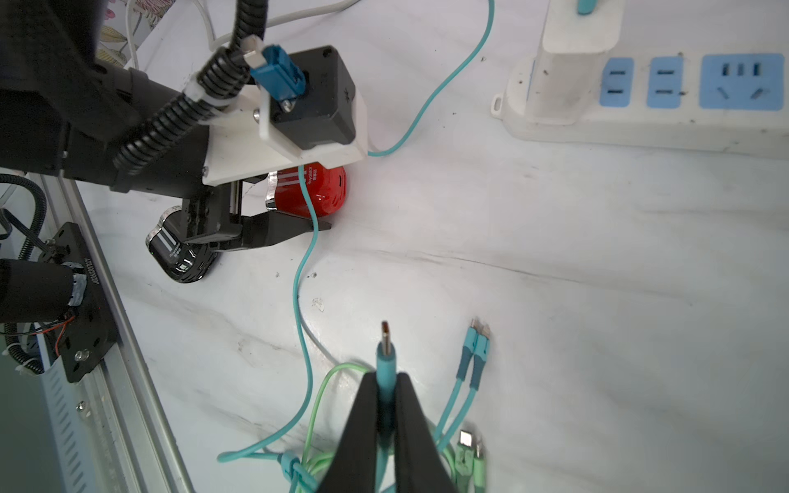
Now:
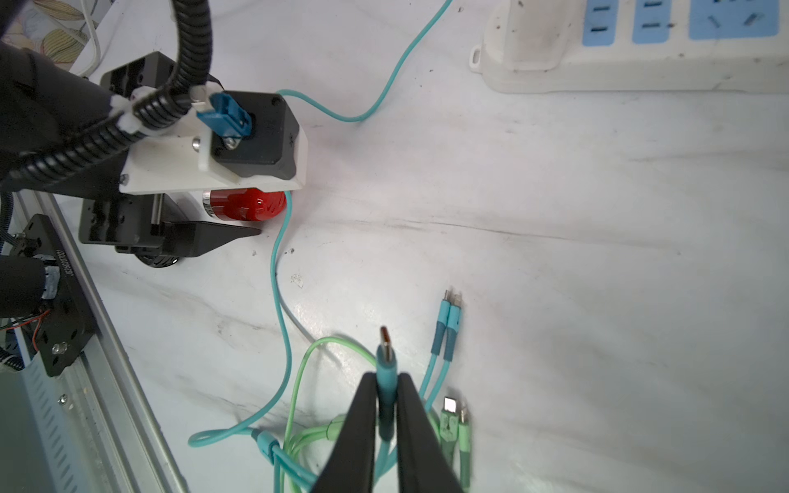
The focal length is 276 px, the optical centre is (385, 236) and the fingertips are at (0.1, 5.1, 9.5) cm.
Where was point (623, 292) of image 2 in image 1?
[635, 337]
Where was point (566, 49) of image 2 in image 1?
[585, 108]
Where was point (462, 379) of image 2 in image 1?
[479, 414]
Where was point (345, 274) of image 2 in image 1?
[366, 301]
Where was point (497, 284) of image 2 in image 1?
[514, 322]
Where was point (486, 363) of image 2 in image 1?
[502, 400]
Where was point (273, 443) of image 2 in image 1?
[294, 460]
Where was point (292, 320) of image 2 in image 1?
[314, 342]
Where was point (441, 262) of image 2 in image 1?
[460, 296]
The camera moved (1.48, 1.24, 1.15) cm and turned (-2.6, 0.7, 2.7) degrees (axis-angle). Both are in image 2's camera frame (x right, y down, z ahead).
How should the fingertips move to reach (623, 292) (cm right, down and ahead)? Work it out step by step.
Match in image 1: (635, 337)
Lens distortion: small, but non-square pixels can throw off triangulation
Depth ≈ 15.8 cm
Right of the camera ≈ 13.6 cm
Down from the camera ≈ 3.0 cm
Offset = (right, down, depth) - fingertips = (13.6, 3.0, 15.8) - (0.1, 5.1, 9.5) = (13.5, -2.1, 6.3) cm
Is that point where the fingertips would close? no
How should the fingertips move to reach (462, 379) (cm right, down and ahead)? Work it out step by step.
Match in image 1: (479, 414)
Lens distortion: small
With the camera's turn undone = (479, 414) rotated by (2.6, -0.7, -2.7) degrees = (480, 392)
Parallax in x = 480 - 462 = 18 px
Pixels from centre = 480 - 385 = 95 px
Depth = (focal length · move right - pixels from centre · move ahead) / parallax = (276 · 1.48 - 95 · 1.15) / 18 = (408.48 - 109.25) / 18 = 299.23 / 18 = 16.6 cm
Right of the camera ≈ 4.7 cm
Down from the camera ≈ 8.0 cm
Offset = (right, down, depth) - fingertips = (4.7, 8.0, 16.6) - (0.1, 5.1, 9.5) = (4.6, 2.9, 7.1) cm
Is that point where the fingertips would close? no
